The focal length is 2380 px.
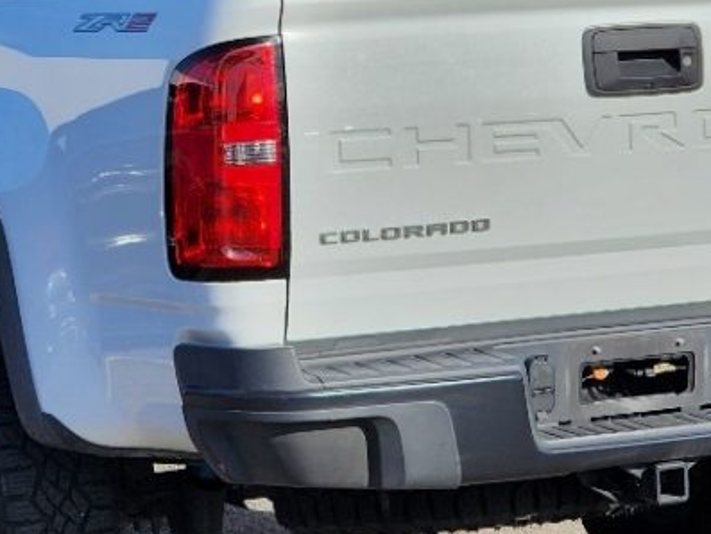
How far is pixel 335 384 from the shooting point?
4181mm

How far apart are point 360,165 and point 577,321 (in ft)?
1.88

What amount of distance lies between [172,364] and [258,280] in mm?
250

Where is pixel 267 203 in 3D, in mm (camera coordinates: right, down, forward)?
(-153, -111, 4150)

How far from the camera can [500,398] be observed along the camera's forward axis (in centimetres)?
430

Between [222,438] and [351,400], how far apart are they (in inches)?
9.6

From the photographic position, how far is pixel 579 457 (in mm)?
4407

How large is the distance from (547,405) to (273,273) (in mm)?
622

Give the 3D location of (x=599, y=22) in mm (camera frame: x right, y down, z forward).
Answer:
(457, -459, 4472)

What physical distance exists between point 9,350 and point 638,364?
1.21 metres

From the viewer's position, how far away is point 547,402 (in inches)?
175

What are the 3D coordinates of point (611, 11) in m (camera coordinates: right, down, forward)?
(0.48, -0.48, 4.48)

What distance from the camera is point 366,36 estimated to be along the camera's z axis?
13.8 ft

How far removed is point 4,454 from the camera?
15.2 feet

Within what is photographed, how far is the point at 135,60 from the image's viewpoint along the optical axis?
428cm

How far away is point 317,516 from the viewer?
453 cm

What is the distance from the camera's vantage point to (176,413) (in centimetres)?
433

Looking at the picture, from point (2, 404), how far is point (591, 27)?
1361 millimetres
